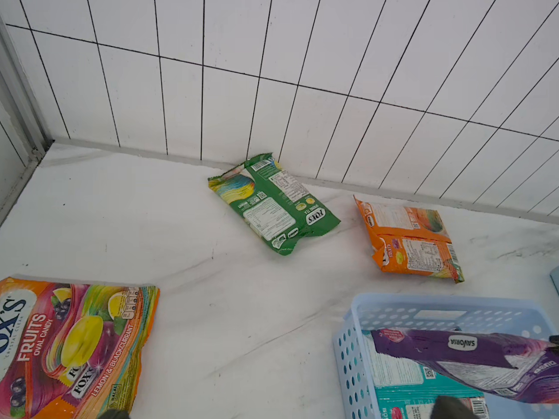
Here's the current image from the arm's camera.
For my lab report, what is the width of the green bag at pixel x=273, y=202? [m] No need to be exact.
0.16 meters
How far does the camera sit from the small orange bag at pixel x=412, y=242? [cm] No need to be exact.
46 centimeters
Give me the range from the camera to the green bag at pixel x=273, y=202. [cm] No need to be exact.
46 centimeters
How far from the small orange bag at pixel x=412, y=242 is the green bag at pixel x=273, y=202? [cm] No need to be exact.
22 centimeters
